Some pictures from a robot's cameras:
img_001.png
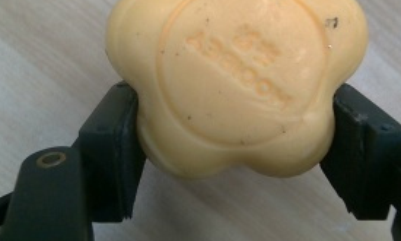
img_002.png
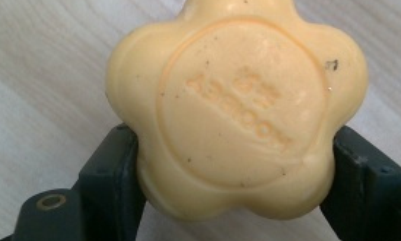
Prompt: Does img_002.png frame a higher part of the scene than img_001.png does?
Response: yes

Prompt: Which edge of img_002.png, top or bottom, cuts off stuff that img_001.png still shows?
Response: bottom

